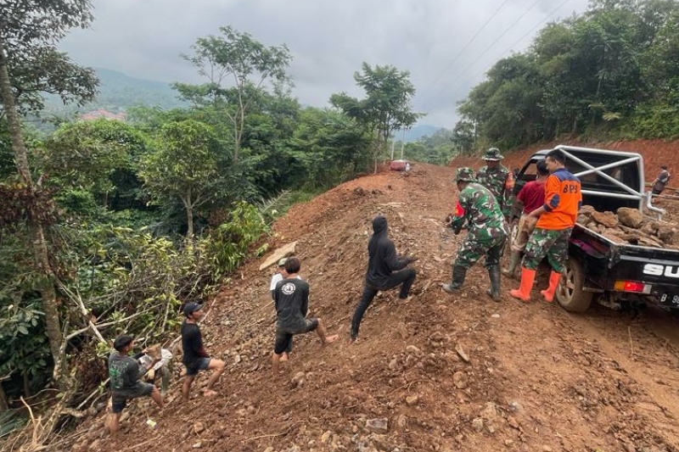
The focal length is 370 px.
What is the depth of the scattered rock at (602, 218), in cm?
459.8
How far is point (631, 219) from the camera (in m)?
4.719
